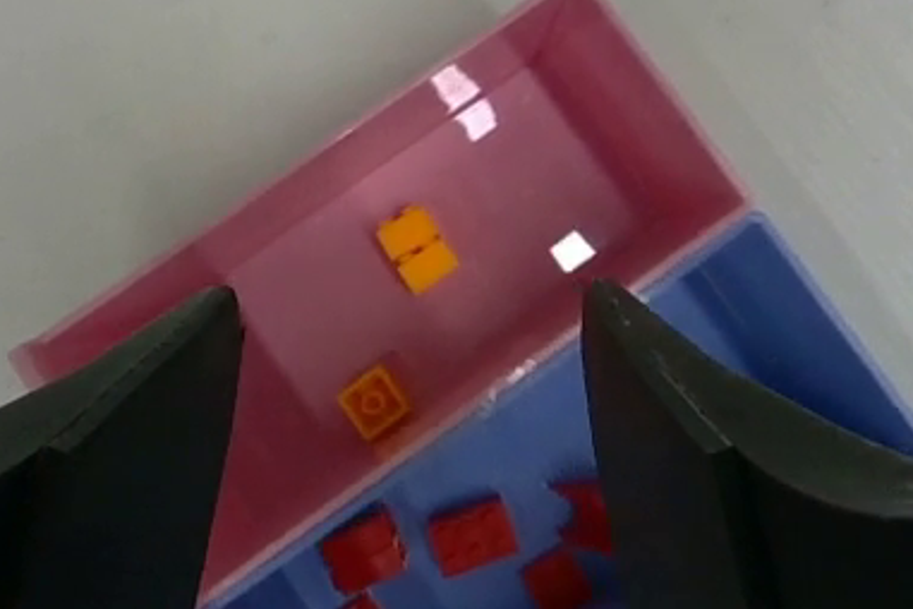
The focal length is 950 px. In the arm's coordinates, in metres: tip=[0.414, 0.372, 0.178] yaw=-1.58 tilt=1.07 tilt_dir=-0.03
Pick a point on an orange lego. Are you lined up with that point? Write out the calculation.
Orange lego: at (377, 406)
Spot straight below the gripper: (410, 338)
Error right in the picture ≈ -0.011 m
Error up in the picture ≈ -0.021 m
Picture right, in the arm's axes = (cos(yaw), sin(yaw)) = (cos(-1.58), sin(-1.58)) = (-0.009, -1.000)
Picture up, in the arm's axes = (-sin(yaw), cos(yaw)) = (1.000, -0.009)
Move = error right × picture right + error up × picture up = -0.011 × (-0.009, -1.000) + (-0.021) × (1.000, -0.009) = (-0.021, 0.011) m
Goal = tip + move = (0.414, 0.372) + (-0.021, 0.011) = (0.393, 0.383) m
Length of the move = √((-0.021)² + 0.011²) = 0.024 m
Lined up (within 0.02 m)? 0.024 ≥ 0.02, so no
